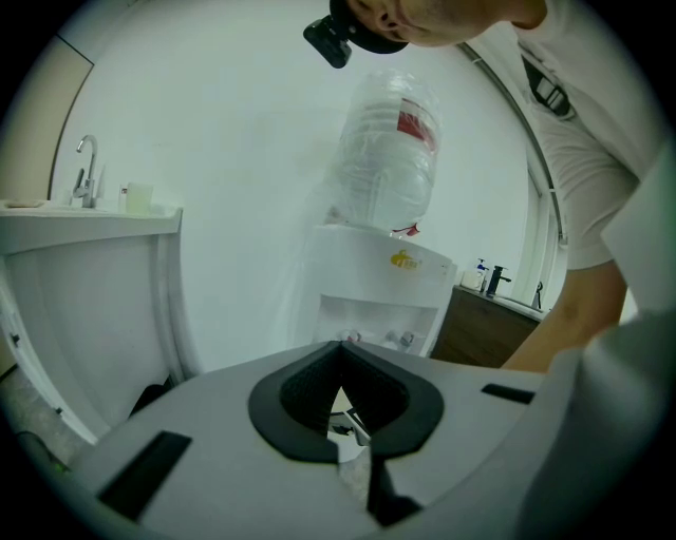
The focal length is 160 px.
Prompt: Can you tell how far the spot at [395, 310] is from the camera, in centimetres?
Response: 27.5 centimetres.

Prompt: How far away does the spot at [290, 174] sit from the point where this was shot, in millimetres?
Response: I'd estimate 399 millimetres.

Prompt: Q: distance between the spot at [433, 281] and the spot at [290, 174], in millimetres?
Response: 442 millimetres or so.

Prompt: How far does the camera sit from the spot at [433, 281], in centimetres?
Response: It's 26.9 centimetres away.

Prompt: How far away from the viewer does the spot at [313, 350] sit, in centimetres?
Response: It's about 9.5 centimetres away.

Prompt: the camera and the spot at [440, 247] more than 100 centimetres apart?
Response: No

